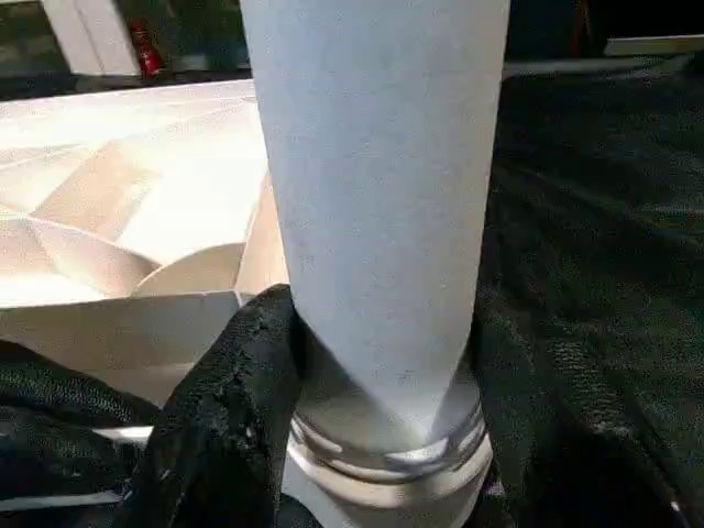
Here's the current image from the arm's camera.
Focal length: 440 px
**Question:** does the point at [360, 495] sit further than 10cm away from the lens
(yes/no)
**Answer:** no

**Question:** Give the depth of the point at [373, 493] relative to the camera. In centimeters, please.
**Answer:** approx. 8cm

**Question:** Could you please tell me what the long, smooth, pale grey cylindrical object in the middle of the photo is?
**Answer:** A plastic pipe

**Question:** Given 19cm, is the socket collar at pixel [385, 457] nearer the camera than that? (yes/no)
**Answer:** yes

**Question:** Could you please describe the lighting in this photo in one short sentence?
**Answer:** Bright, harsh light washes out the pale surface on the left, while other areas are in deep shadow.

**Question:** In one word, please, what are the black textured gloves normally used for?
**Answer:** Protection

